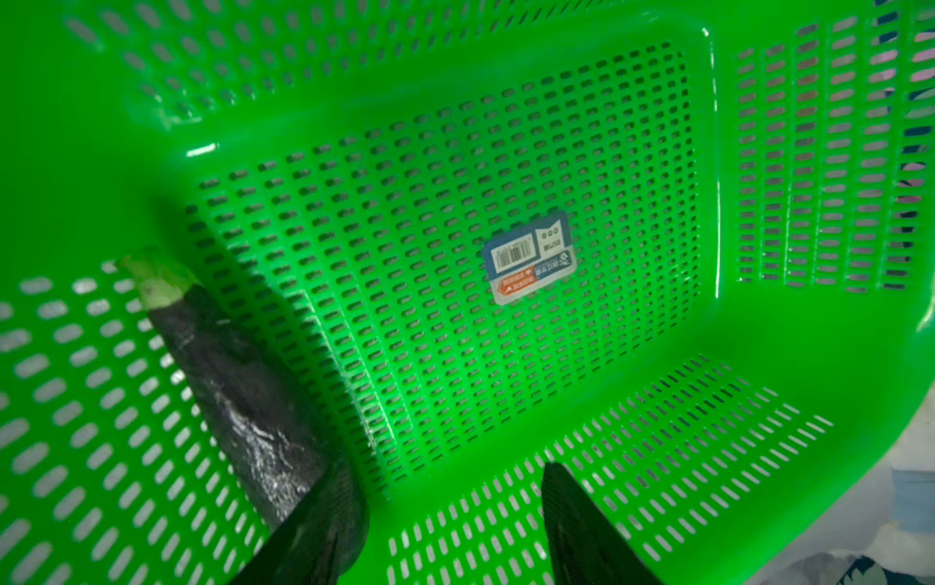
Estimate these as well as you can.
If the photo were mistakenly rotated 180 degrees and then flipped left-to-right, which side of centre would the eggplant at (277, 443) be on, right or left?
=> left
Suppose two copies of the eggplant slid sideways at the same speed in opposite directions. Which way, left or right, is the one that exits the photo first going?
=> left
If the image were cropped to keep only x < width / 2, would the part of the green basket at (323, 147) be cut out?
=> no
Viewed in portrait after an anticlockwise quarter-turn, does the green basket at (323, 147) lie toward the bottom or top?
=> bottom
